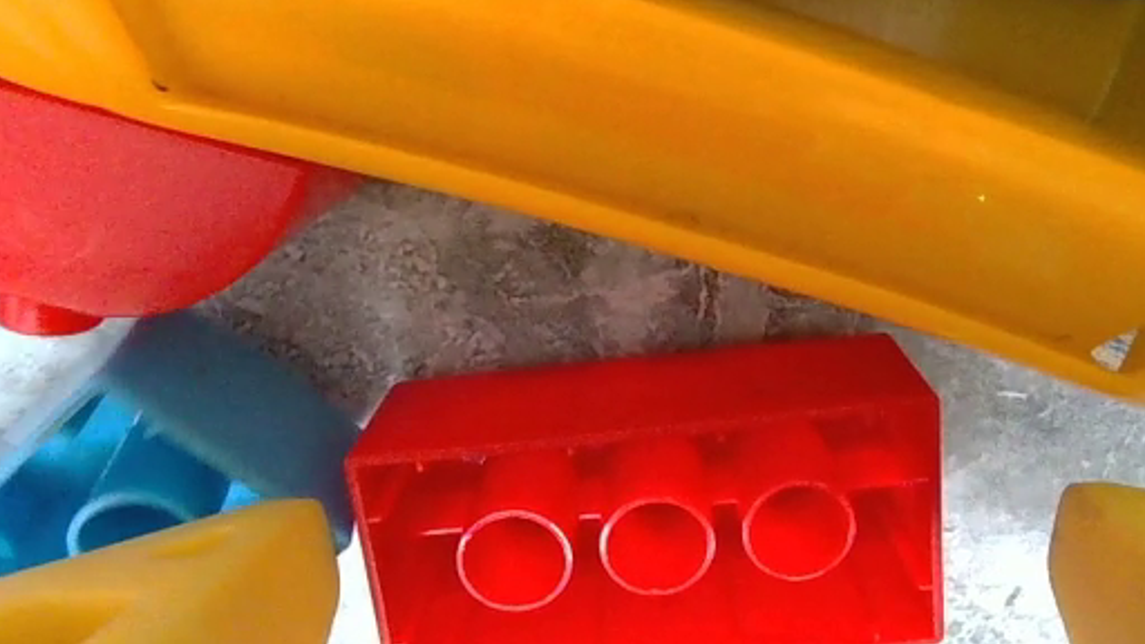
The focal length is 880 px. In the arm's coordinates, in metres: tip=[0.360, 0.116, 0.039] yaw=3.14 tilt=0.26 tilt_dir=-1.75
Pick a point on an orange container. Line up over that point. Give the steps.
Orange container: pixel (636, 112)
Where the gripper would land: (691, 517)
Error right in the image ≈ -0.005 m
Error up in the image ≈ 0.047 m
Image right, in the arm's axes = (cos(yaw), sin(yaw)) = (cos(3.14), sin(3.14)) = (-1.000, 0.002)
Image up, in the arm's axes = (-sin(yaw), cos(yaw)) = (-0.002, -1.000)
Move = error right × image right + error up × image up = -0.005 × (-1.000, 0.002) + 0.047 × (-0.002, -1.000) = (0.005, -0.047) m
Goal = tip + move = (0.360, 0.116) + (0.005, -0.047) = (0.365, 0.069) m
Distance to move = √(0.005² + (-0.047)²) = 0.047 m
Lined up before the move (within 0.02 m)? 0.047 ≥ 0.02, so no
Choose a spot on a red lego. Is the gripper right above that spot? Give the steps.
Red lego: pixel (647, 548)
Where the gripper would land: (691, 517)
Error right in the image ≈ -0.005 m
Error up in the image ≈ -0.005 m
Image right, in the arm's axes = (cos(yaw), sin(yaw)) = (cos(3.14), sin(3.14)) = (-1.000, 0.002)
Image up, in the arm's axes = (-sin(yaw), cos(yaw)) = (-0.002, -1.000)
Move = error right × image right + error up × image up = -0.005 × (-1.000, 0.002) + (-0.005) × (-0.002, -1.000) = (0.005, 0.005) m
Goal = tip + move = (0.360, 0.116) + (0.005, 0.005) = (0.365, 0.121) m
Distance to move = √(0.005² + 0.005²) = 0.007 m
Lined up (within 0.02 m)? 0.007 < 0.02, so yes
